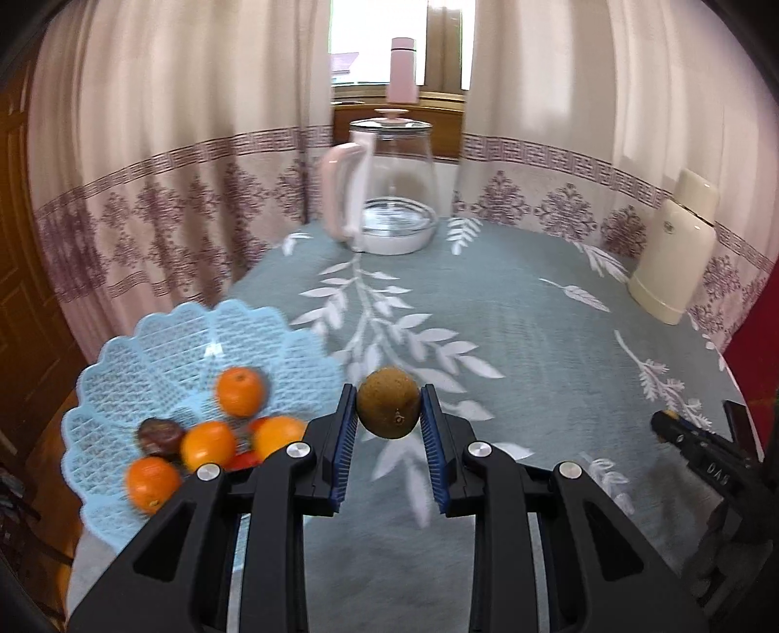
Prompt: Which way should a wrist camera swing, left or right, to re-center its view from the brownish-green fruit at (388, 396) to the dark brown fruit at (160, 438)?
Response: left

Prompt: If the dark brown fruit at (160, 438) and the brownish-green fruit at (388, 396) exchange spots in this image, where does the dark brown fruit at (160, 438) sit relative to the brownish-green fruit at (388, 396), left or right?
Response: right

